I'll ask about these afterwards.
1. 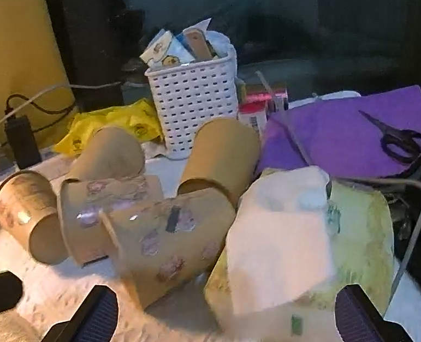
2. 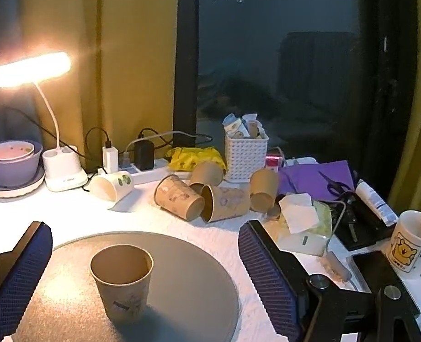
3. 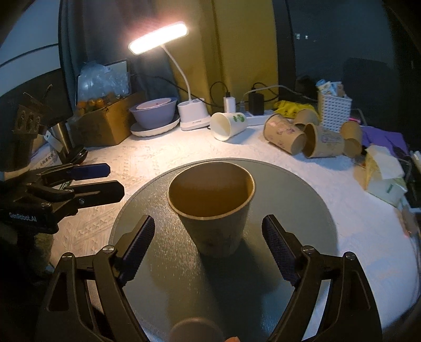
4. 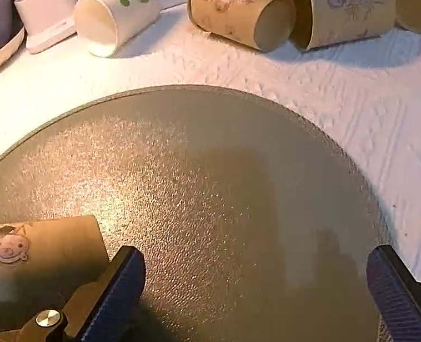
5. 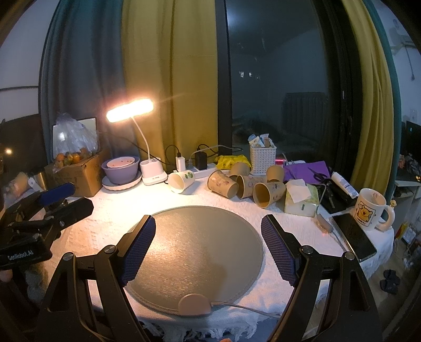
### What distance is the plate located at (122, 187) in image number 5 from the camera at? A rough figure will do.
54 cm from the camera.

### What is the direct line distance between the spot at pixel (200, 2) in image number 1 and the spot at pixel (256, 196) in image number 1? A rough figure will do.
I'd say 42 cm.

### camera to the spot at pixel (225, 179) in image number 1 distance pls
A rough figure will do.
27 cm or so.

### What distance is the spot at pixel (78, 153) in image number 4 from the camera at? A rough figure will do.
Somewhere near 24 cm.

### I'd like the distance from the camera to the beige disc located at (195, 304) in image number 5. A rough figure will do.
The depth is 18 cm.

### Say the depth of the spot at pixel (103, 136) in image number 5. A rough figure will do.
62 cm from the camera.

